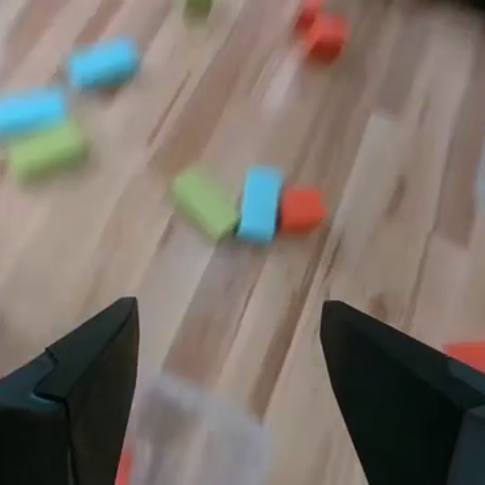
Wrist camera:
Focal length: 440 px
> To keep a tool well away from the cyan block @ column 22, row 112, on which side of the green block @ column 205, row 204 should it wait, right or left in the image?
right
> If this photo were printed on thin paper and viewed through the back against a light, would the red-orange block @ column 301, row 209 appear to the left or right of the cyan block @ column 22, row 112?
left
> Nudge the green block @ column 205, row 204 a little rightward in the picture: are the red-orange block @ column 301, row 209 and the green block @ column 205, row 204 then closer together or further apart?
closer together
